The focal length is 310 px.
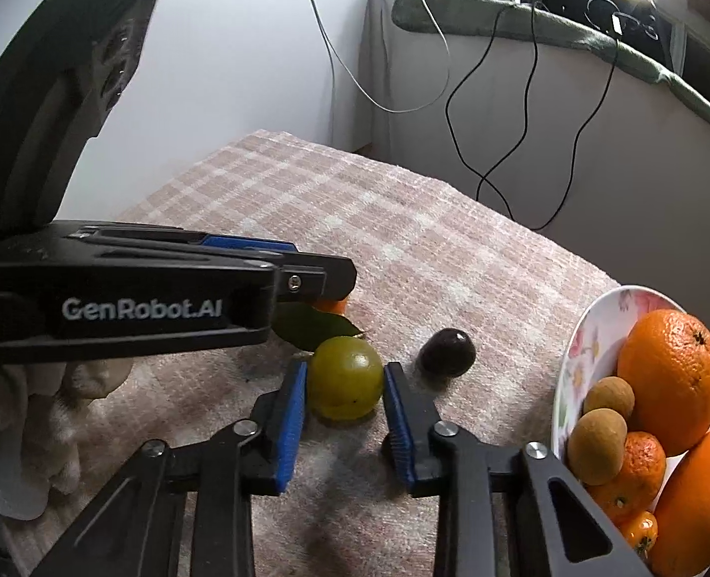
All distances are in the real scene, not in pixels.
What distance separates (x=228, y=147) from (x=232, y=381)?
0.928 ft

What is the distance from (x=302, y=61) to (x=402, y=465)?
0.48 m

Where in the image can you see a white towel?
(25, 427)

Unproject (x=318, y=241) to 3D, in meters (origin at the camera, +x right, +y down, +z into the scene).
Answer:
(-0.024, -0.031, 0.200)

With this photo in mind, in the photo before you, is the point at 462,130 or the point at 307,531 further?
the point at 462,130

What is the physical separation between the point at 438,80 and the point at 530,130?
0.17 meters

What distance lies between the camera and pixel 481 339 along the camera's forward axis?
151 mm

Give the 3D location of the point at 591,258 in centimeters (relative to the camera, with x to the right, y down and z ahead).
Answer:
(41.7, -5.4, 42.0)

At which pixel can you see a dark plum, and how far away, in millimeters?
[447,352], 125 millimeters

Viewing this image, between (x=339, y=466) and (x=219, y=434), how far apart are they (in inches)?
2.41

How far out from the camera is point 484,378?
0.449ft

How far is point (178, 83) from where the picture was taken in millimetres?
243

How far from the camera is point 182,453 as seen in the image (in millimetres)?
67

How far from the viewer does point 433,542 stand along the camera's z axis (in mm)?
89

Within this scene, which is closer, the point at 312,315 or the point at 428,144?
the point at 312,315

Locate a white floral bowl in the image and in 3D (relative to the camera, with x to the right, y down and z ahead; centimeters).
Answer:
[584,347], at (10.6, 2.6, 11.1)

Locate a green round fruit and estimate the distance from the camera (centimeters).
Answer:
(346,378), 11.2 centimeters

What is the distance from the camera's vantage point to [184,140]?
291 millimetres

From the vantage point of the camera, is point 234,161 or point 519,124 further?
point 519,124

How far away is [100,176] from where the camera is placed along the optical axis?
225 millimetres

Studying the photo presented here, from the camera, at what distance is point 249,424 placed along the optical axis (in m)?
0.08
